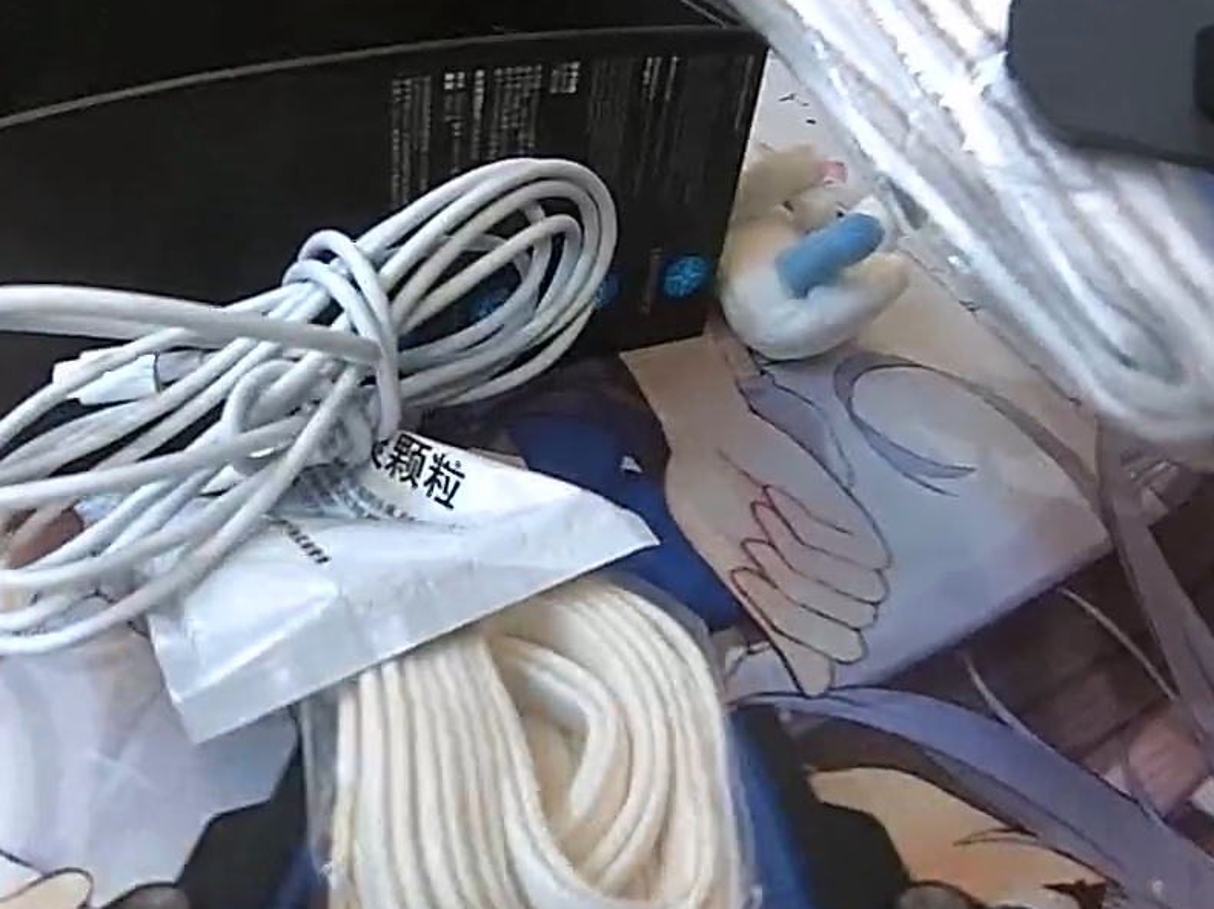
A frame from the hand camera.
If the open black box seen at (248, 111) were pushed directly toward the centre of the photo, which way would it move in the image, left or right?
right
Does the left side of the frame lie nearer to the open black box seen at (248, 111) than the right side does?
yes
